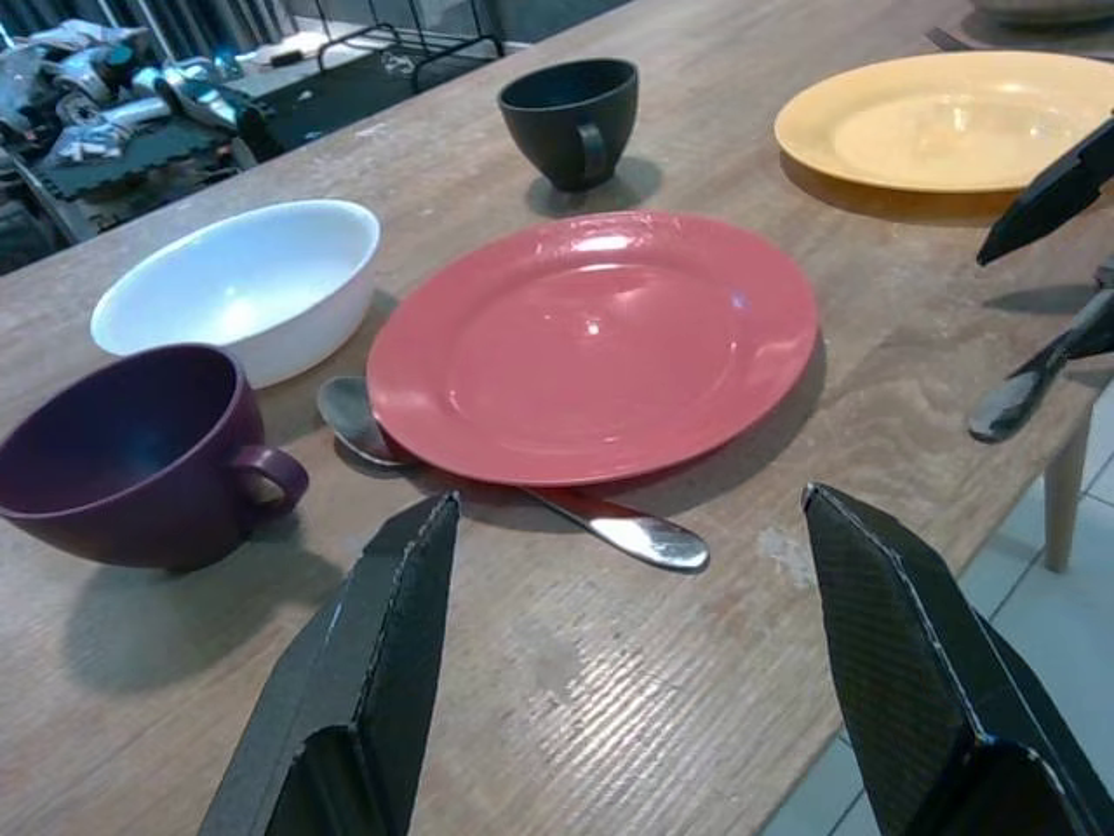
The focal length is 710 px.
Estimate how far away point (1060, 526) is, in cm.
91.1
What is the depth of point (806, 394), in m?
0.295
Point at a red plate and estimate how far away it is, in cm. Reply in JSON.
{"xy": [597, 347], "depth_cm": 34.4}
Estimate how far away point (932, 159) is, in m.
0.422
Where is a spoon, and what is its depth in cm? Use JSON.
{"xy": [648, 539], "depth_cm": 25.8}
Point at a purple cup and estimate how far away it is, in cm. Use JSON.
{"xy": [79, 469], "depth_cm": 29.6}
